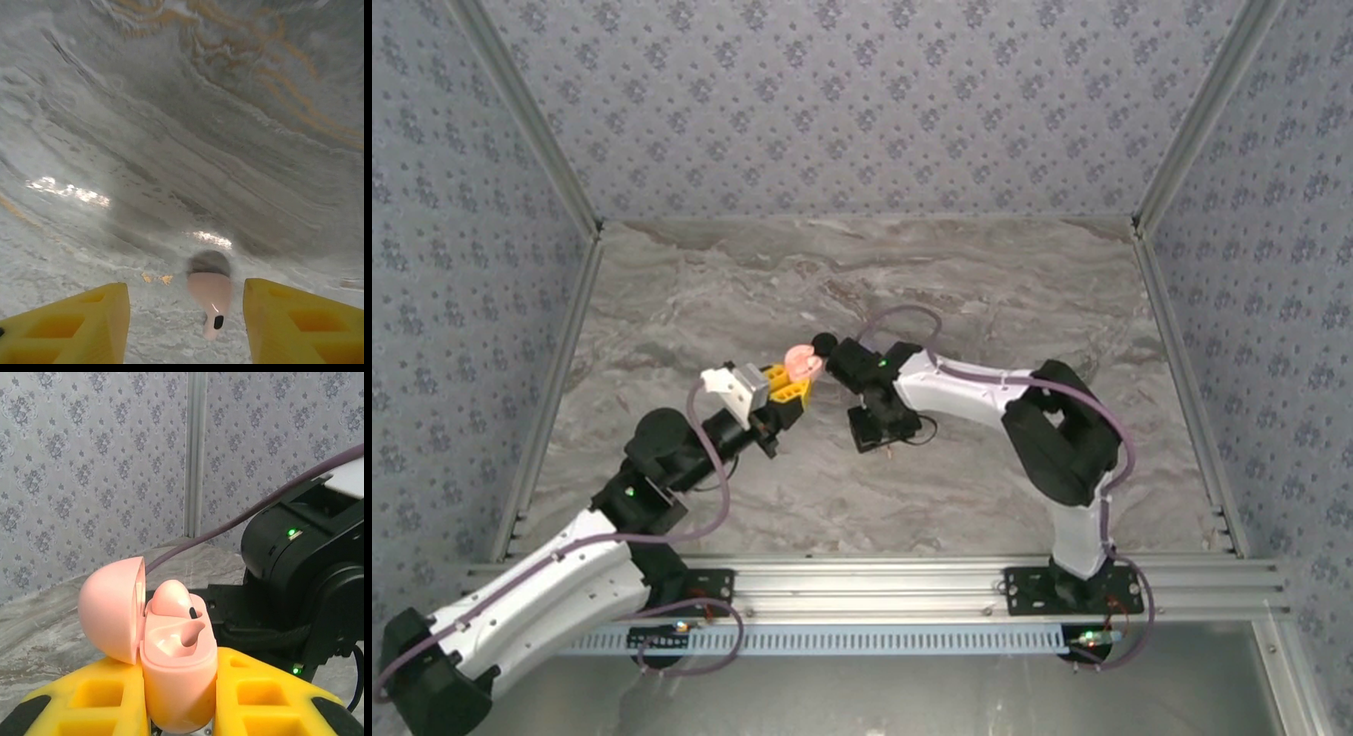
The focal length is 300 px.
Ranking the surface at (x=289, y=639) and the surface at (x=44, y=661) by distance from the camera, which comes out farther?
the surface at (x=44, y=661)

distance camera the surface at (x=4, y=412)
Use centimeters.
51.3 centimetres

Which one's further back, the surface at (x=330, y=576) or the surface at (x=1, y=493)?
the surface at (x=1, y=493)

